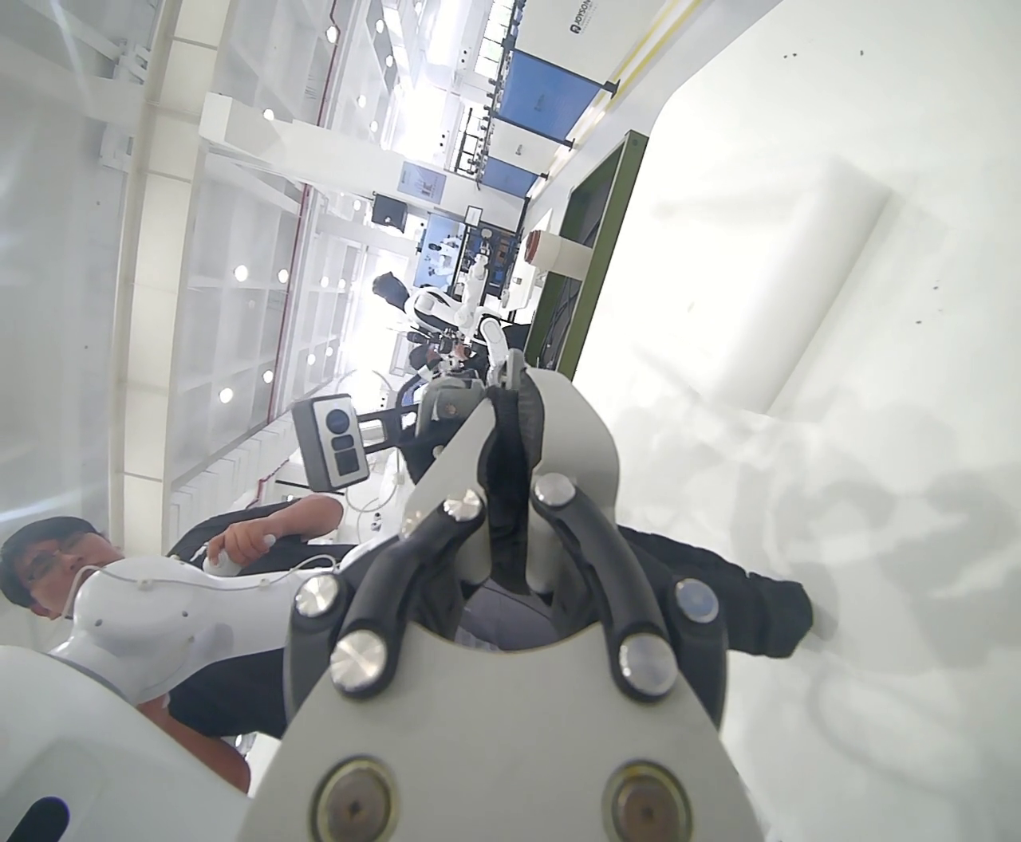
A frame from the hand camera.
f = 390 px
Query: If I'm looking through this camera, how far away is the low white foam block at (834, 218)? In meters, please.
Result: 0.215 m.
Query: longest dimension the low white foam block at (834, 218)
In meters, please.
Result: 0.155 m.
